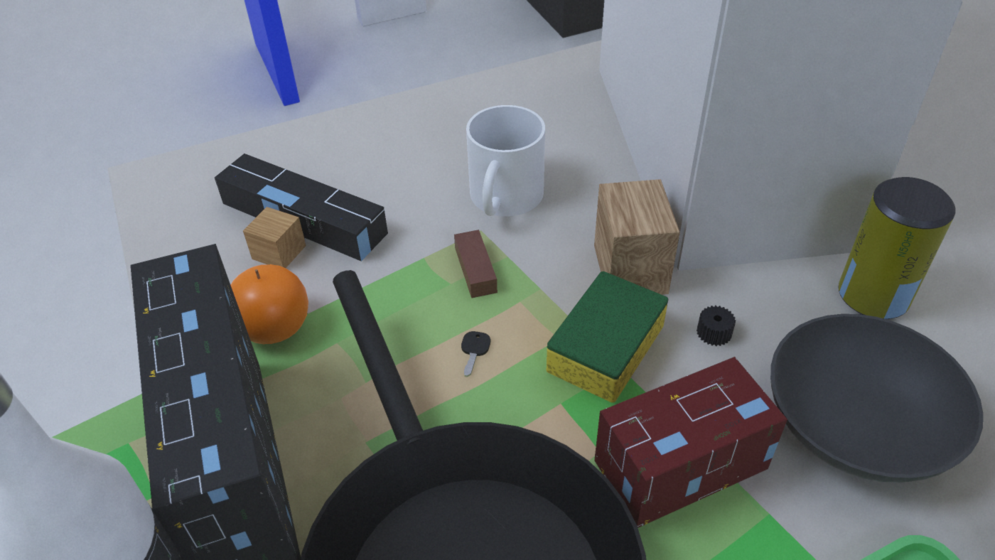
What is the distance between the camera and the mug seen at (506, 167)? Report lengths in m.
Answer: ~0.853 m
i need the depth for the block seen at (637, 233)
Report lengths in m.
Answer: ~0.756 m
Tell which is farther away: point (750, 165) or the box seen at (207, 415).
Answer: Point (750, 165)
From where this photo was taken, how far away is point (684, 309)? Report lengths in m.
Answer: ~0.803 m
